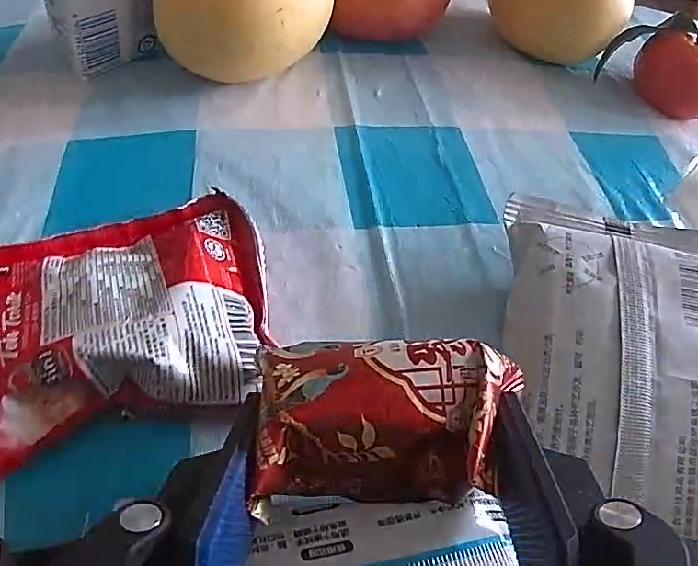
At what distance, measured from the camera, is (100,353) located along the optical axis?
0.130 meters

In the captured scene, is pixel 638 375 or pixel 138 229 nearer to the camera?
pixel 638 375

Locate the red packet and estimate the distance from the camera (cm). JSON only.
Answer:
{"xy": [91, 339], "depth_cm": 13.2}

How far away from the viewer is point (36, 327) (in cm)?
13.6

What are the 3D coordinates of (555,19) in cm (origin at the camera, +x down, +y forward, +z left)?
(-13.3, 25.1, -10.3)

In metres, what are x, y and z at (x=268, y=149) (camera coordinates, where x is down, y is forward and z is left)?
(-0.052, 0.214, 0.031)

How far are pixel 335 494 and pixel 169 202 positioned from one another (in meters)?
0.126

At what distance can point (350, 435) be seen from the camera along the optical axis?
104 millimetres

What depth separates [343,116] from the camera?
231 millimetres

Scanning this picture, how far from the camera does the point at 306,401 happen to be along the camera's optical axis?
0.105m

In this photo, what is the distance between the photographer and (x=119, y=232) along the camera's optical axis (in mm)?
171

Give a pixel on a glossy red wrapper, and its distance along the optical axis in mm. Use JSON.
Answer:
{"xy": [376, 413], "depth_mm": 104}

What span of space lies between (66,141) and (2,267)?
0.075 metres

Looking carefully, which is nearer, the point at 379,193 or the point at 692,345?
the point at 692,345

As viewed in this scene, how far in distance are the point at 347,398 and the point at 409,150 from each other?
0.464 ft

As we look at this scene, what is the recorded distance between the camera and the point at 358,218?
198 millimetres

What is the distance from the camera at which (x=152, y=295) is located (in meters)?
0.148

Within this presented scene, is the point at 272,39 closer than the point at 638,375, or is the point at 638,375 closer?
the point at 638,375

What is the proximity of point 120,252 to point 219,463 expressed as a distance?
9.6cm
